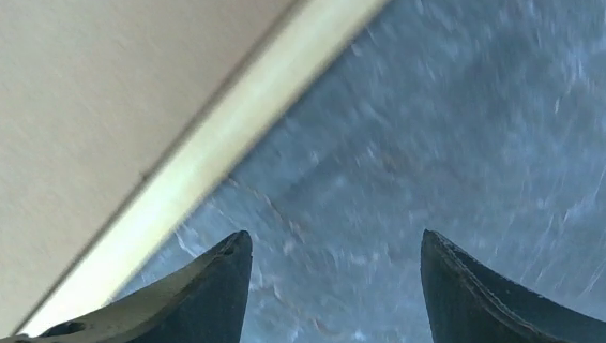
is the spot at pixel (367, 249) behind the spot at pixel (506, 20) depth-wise Yes.
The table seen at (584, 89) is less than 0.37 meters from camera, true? Yes.
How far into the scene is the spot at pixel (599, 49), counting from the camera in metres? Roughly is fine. 0.15 meters, roughly.
